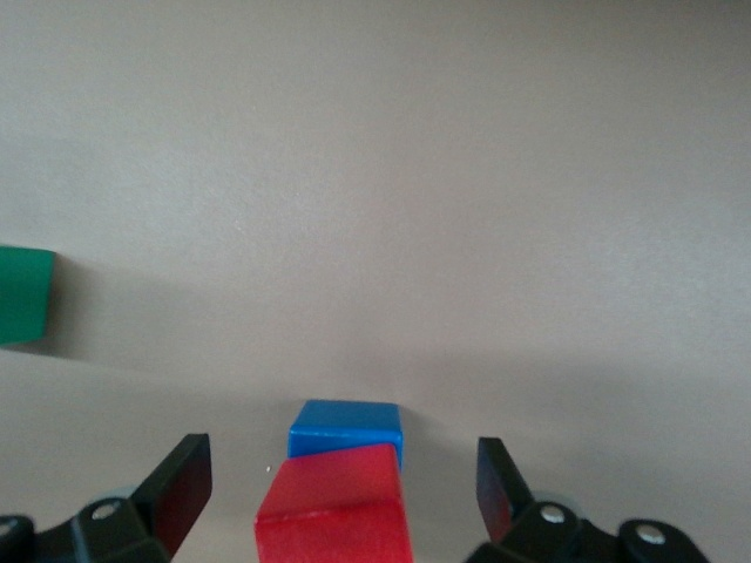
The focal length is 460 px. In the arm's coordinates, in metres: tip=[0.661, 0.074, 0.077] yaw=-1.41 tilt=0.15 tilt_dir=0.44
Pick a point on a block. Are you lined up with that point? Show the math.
Block: pixel (332, 509)
Spot straight below the gripper: (357, 417)
Error right in the image ~ -0.004 m
Error up in the image ~ -0.013 m
Image right, in the arm's axes = (cos(yaw), sin(yaw)) = (cos(-1.41), sin(-1.41)) = (0.160, -0.987)
Image up, in the arm's axes = (-sin(yaw), cos(yaw)) = (0.987, 0.160)
Move = error right * image right + error up * image up = -0.004 * (0.160, -0.987) + (-0.013) * (0.987, 0.160) = (-0.013, 0.002) m
Goal = tip + move = (0.661, 0.074) + (-0.013, 0.002) = (0.648, 0.076) m
Length of the move = sqrt((-0.013)**2 + 0.002**2) = 0.013 m
Lined up (within 0.02 m)? 0.013 < 0.02, so yes
